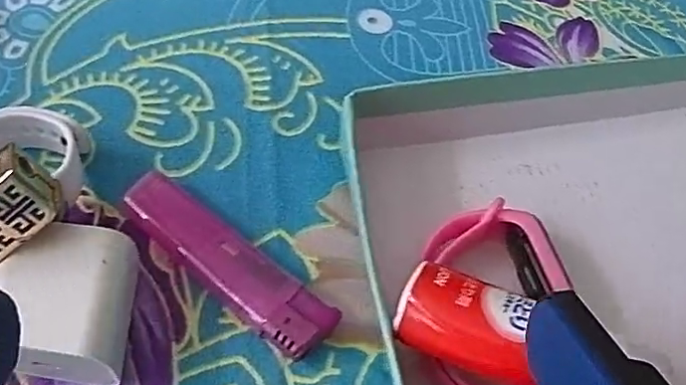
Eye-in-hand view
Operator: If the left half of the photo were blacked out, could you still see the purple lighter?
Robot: no
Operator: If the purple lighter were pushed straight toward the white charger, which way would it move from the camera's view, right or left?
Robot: left
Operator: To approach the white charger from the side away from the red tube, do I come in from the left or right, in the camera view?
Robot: left
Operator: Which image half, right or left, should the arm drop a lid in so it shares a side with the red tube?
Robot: right
